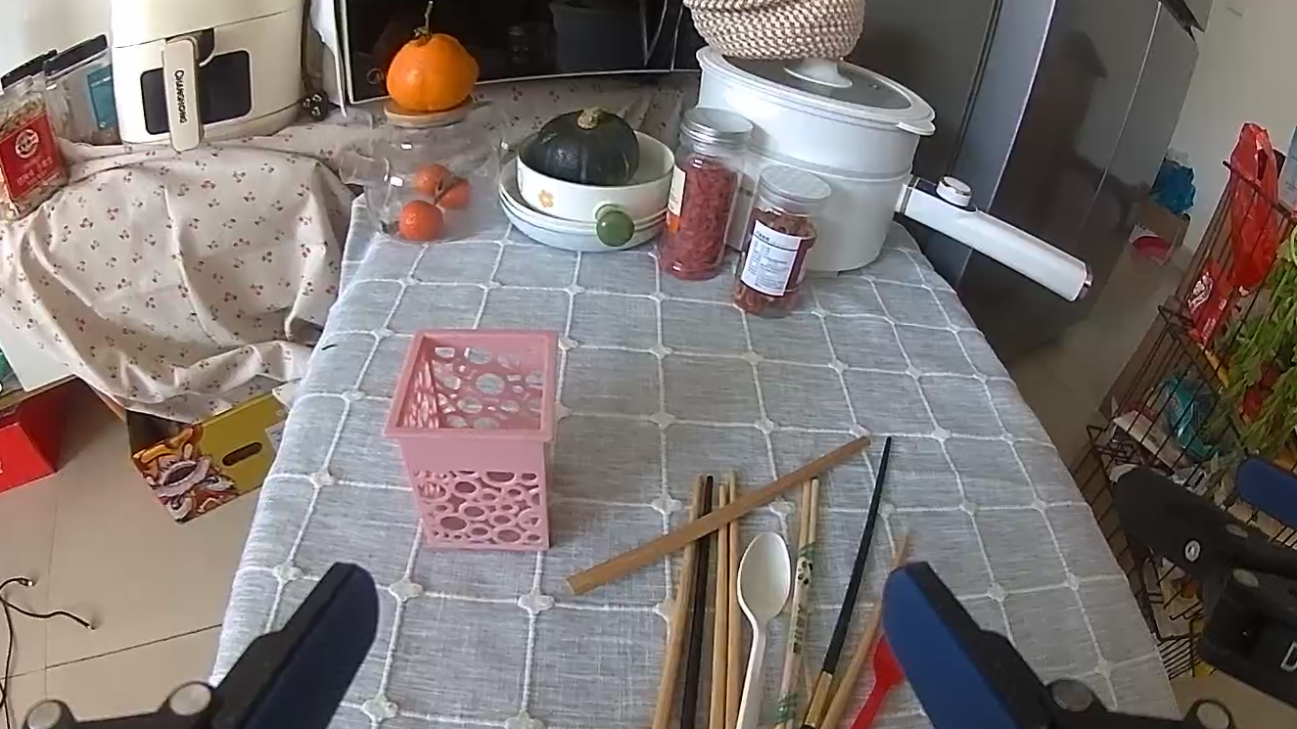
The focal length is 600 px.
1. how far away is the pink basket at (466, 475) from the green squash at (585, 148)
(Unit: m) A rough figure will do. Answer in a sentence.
It's about 0.35 meters.
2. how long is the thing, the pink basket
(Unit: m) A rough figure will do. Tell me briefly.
Around 0.12 meters, longest side.
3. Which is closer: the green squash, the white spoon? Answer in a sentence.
The white spoon is the nearer one.
